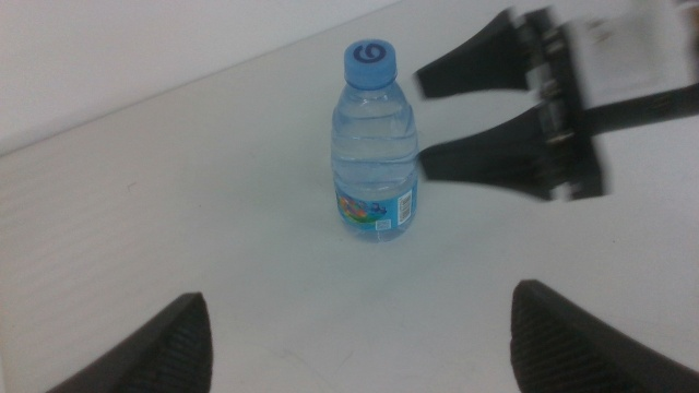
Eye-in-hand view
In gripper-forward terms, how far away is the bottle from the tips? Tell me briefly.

About 0.20 m.

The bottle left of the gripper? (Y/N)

N

